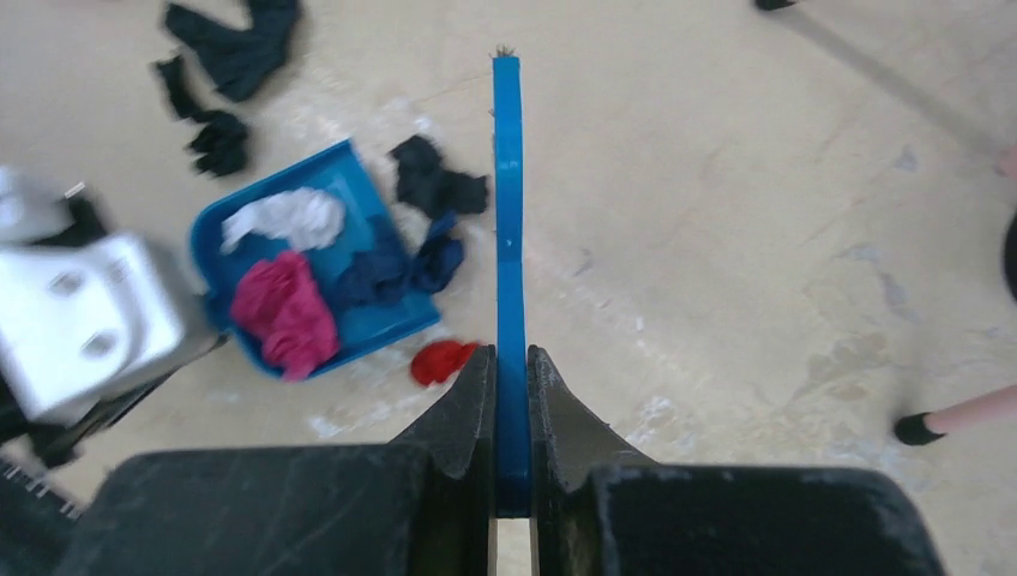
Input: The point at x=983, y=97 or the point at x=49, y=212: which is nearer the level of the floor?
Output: The point at x=983, y=97.
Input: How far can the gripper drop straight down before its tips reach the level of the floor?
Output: 0.204 m.
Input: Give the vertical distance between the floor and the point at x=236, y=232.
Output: 0.041 m.
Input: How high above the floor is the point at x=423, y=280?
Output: 0.018 m.
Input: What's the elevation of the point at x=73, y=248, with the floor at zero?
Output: 0.196 m.
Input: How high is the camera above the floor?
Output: 0.351 m.
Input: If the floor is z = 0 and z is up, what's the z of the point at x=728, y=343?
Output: 0.000 m.
